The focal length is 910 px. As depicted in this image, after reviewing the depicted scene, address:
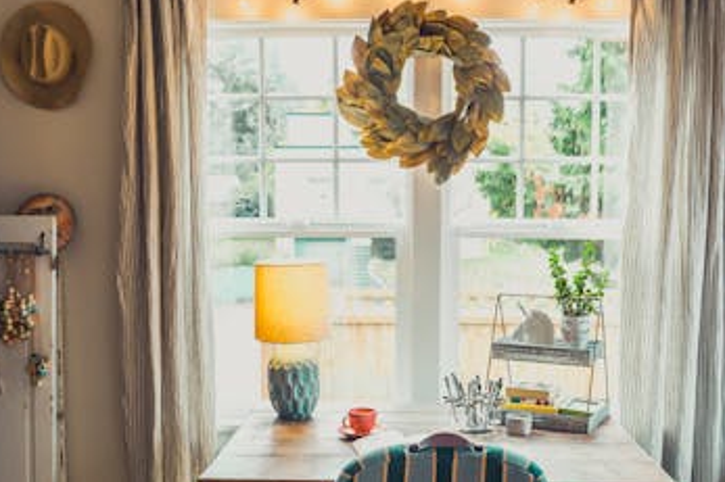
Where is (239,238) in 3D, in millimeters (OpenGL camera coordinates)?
(-470, 4, -3557)

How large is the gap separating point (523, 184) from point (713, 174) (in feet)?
2.25

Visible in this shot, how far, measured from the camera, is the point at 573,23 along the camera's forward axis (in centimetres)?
335

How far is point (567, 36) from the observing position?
11.2ft

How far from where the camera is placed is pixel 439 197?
3.39 meters

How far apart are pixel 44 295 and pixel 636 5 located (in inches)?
91.0

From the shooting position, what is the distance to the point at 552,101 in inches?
135

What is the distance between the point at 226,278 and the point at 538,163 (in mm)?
1270

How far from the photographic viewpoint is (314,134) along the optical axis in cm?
352

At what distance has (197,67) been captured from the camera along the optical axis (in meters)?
3.33

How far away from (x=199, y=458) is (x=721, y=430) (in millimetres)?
1913

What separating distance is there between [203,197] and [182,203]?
0.25ft

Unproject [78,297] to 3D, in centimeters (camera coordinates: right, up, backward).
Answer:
(-106, -22, -349)

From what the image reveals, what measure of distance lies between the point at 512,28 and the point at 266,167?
1.05 metres

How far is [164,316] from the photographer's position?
10.9 ft

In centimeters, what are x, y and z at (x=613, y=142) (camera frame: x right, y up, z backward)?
(94, 37, -343)

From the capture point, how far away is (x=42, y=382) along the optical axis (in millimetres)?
3296

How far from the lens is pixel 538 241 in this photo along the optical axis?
3.46 metres
